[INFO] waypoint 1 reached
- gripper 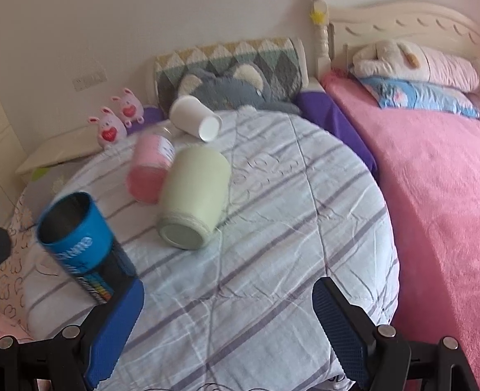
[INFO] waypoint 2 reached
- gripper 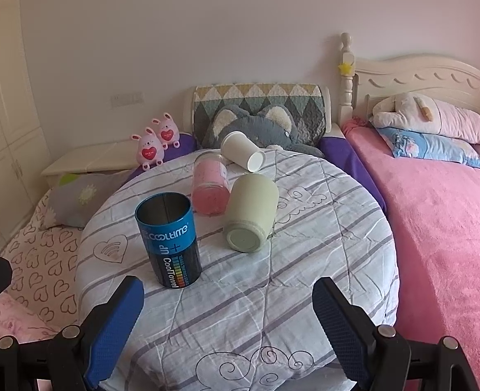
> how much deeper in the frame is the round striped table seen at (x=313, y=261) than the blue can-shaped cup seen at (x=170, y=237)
It's 6.7 cm farther away.
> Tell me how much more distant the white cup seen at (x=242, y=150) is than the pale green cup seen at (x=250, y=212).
by 20.8 cm
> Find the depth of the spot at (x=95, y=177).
About 119.3 cm from the camera.
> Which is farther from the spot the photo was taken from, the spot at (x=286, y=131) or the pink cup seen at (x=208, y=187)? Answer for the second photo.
That would be the spot at (x=286, y=131).
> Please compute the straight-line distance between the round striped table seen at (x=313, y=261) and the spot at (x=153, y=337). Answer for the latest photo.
Somewhere around 22.5 cm.
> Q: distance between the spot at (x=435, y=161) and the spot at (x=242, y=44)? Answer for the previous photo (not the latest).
I get 92.7 cm.
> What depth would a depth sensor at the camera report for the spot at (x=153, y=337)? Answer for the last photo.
24.2 cm from the camera.
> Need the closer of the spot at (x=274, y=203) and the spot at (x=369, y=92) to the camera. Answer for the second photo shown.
The spot at (x=274, y=203) is nearer.
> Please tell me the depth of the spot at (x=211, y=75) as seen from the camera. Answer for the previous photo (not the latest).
It's 98.0 cm away.
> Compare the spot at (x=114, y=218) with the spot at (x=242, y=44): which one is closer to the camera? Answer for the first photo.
the spot at (x=114, y=218)
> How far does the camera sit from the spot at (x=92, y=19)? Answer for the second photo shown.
Looks like 114.5 cm.
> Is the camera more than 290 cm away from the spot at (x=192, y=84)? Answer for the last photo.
no
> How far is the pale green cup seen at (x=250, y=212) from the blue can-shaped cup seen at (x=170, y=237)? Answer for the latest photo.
Just about 12.2 cm.
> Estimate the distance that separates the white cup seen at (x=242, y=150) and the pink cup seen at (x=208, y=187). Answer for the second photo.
I'd say 17.2 cm.
